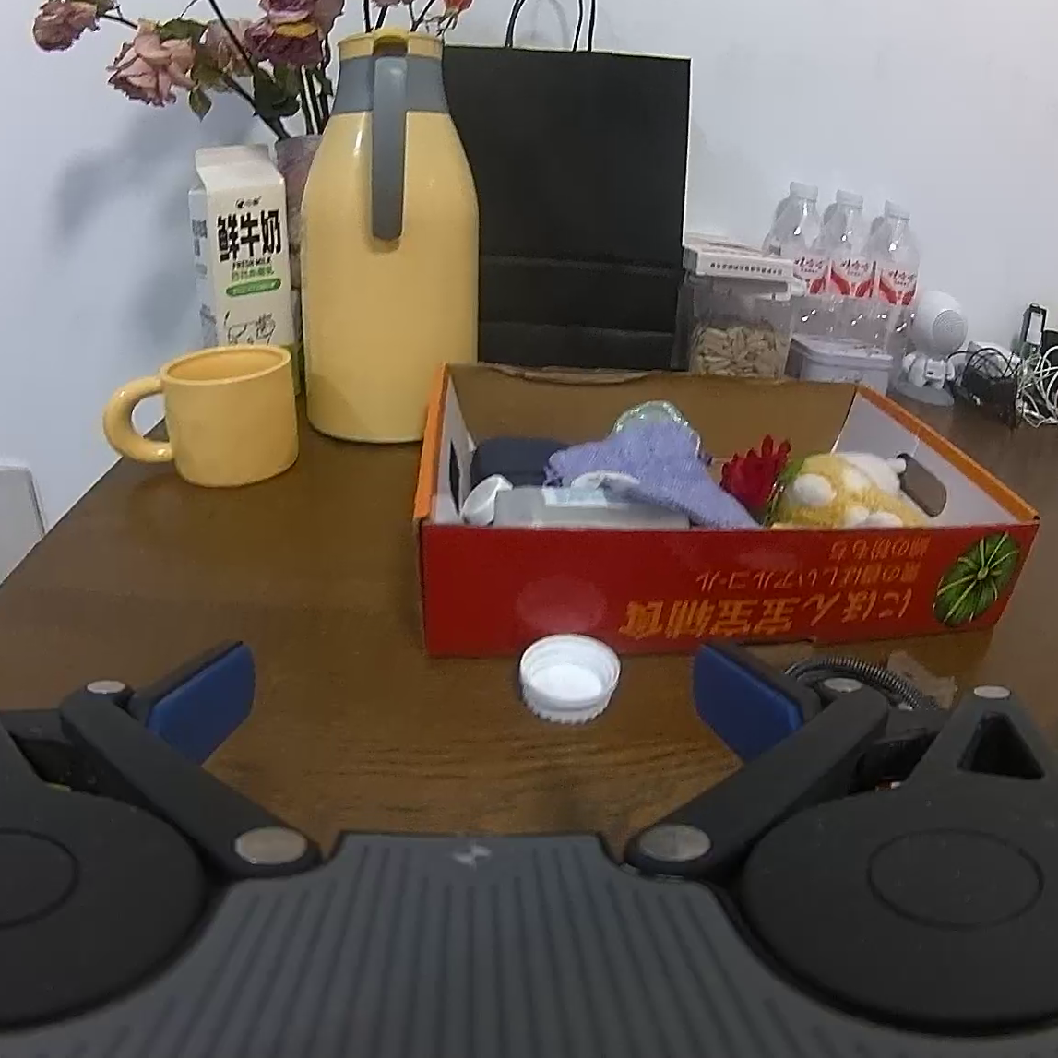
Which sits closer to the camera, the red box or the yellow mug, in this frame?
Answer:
red box
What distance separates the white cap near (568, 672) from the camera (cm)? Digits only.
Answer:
27.3
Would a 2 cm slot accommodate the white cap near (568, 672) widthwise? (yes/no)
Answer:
No.
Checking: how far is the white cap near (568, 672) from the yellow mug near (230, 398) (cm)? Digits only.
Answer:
28.5
